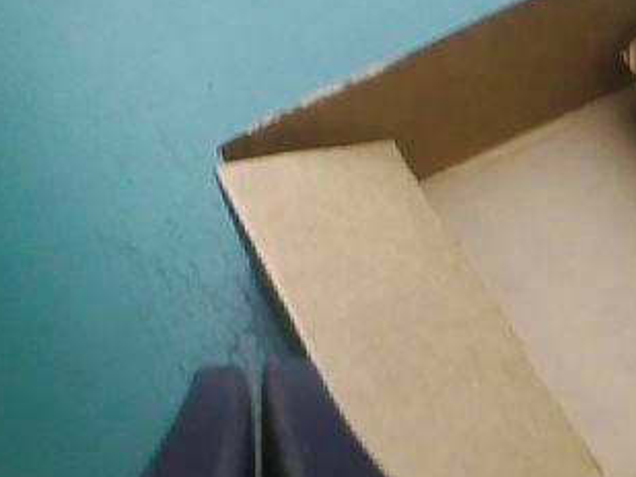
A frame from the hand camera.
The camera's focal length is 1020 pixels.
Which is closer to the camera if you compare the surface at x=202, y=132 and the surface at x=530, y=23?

the surface at x=530, y=23

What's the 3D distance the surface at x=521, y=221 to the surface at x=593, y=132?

59 mm

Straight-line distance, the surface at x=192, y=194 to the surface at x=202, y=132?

35 mm

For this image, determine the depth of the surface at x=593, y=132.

495 mm

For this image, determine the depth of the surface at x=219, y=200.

503 mm

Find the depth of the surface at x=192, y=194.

506 mm

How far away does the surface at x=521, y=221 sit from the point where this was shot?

478 mm

